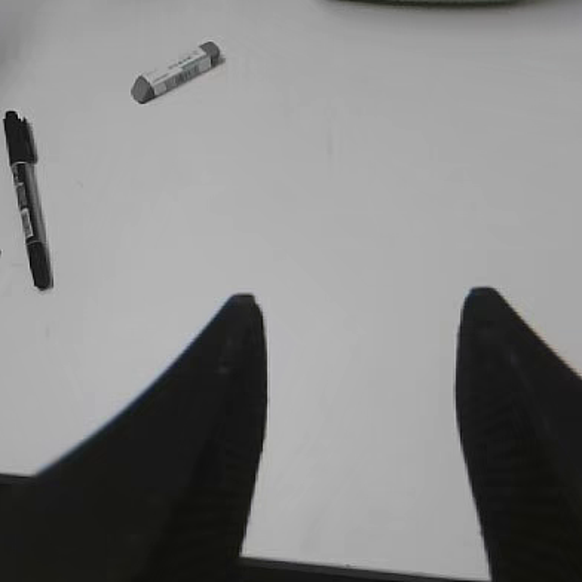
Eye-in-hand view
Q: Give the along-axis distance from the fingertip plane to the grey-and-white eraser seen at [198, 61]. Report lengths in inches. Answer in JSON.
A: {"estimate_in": 15.3}
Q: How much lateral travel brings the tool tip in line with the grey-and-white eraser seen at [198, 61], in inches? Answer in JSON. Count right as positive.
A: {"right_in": -4.1}
